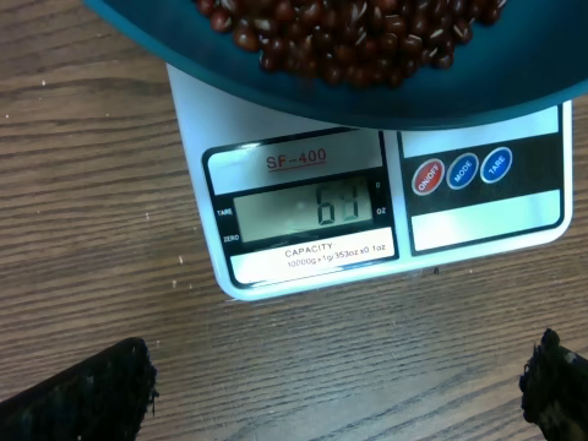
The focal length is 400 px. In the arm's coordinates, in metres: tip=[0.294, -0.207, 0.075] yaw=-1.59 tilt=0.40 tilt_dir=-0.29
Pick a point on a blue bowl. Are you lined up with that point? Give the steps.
Blue bowl: pixel (562, 44)
Spot straight below the gripper: (326, 290)
Gap right in the image ≈ 0.057 m
Gap up in the image ≈ 0.080 m
Image right, in the arm's axes = (cos(yaw), sin(yaw)) = (cos(-1.59), sin(-1.59)) = (-0.019, -1.000)
Image up, in the arm's axes = (-sin(yaw), cos(yaw)) = (1.000, -0.019)
Move = gap right × image right + gap up × image up = 0.057 × (-0.019, -1.000) + 0.080 × (1.000, -0.019) = (0.079, -0.059) m
Goal = tip + move = (0.294, -0.207) + (0.079, -0.059) = (0.373, -0.266) m
Length of the move = √(0.079² + (-0.059)²) = 0.099 m
Lined up (within 0.02 m)? 0.099 ≥ 0.02, so no
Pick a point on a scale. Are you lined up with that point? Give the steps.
Scale: pixel (337, 203)
Spot straight below the gripper: (326, 290)
Gap right in the image ≈ 0.004 m
Gap up in the image ≈ 0.036 m
Image right, in the arm's axes = (cos(yaw), sin(yaw)) = (cos(-1.59), sin(-1.59)) = (-0.019, -1.000)
Image up, in the arm's axes = (-sin(yaw), cos(yaw)) = (1.000, -0.019)
Move = gap right × image right + gap up × image up = 0.004 × (-0.019, -1.000) + 0.036 × (1.000, -0.019) = (0.036, -0.005) m
Goal = tip + move = (0.294, -0.207) + (0.036, -0.005) = (0.330, -0.212) m
Length of the move = √(0.036² + (-0.005)²) = 0.036 m
Lined up (within 0.02 m)? 0.036 ≥ 0.02, so no
